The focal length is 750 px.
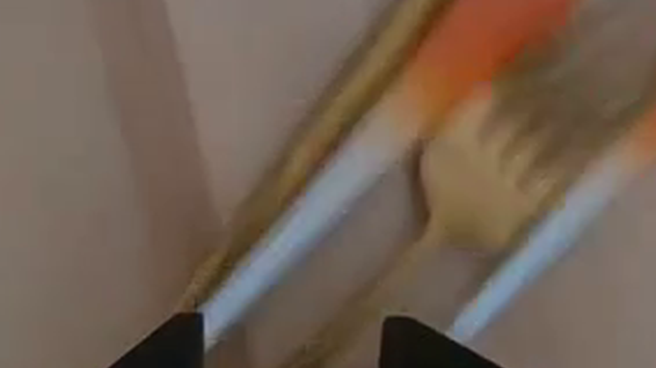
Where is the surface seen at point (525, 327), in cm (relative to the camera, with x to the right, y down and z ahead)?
(4.0, 2.9, 15.7)

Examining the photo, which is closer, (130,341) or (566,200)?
(130,341)

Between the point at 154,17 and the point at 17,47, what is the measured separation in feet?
0.088

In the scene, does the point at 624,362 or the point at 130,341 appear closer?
the point at 130,341

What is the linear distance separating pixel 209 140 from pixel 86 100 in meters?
0.025

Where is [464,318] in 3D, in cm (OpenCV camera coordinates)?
(2.7, 2.7, 15.2)

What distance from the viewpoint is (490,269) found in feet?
0.509

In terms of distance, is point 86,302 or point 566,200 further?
point 566,200

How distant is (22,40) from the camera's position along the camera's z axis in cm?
13.9

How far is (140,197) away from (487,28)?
77 millimetres

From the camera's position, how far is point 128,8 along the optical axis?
5.66 inches

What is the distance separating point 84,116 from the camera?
0.140 metres

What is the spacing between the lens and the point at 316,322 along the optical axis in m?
0.146

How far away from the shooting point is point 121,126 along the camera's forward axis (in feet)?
0.465

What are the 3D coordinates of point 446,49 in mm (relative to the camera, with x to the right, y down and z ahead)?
(23, -27, 155)

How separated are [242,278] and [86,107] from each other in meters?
0.044

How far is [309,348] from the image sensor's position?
0.144 m

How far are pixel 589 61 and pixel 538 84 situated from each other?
0.013 metres

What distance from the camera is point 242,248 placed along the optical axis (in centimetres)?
14.4

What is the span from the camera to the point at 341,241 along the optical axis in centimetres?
15.0
